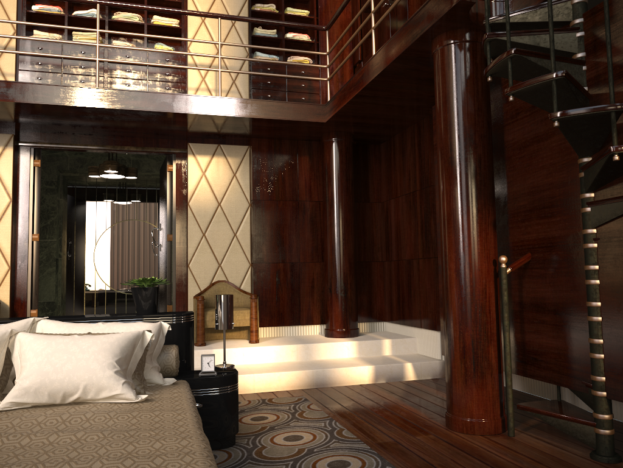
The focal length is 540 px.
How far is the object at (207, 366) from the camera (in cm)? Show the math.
Opposite edges: (208, 354), (208, 375)
Actual span ≈ 10.9 cm
Span in the image = 375 - 354 = 21 px
Distance from the camera = focal length * actual span / span in the image = 540 * 10.9 / 21 = 280.3 cm
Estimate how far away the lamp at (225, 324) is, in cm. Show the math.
Opposite edges: (224, 294), (224, 370)
Actual span ≈ 39.9 cm
Span in the image = 370 - 294 = 76 px
Distance from the camera = focal length * actual span / span in the image = 540 * 39.9 / 76 = 283.5 cm
